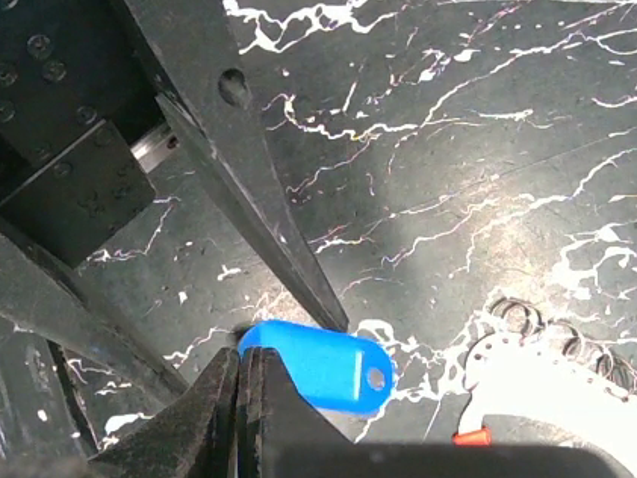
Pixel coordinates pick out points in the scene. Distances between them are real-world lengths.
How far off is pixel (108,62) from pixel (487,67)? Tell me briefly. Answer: Roughly 0.250m.
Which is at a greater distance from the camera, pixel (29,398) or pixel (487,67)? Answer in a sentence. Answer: Pixel (29,398) is more distant.
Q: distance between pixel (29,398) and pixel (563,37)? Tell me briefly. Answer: Roughly 0.404m.
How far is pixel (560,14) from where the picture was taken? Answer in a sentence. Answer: Pixel (560,14) sits about 0.337m away.
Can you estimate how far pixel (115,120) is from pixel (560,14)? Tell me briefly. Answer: 0.268m or so.
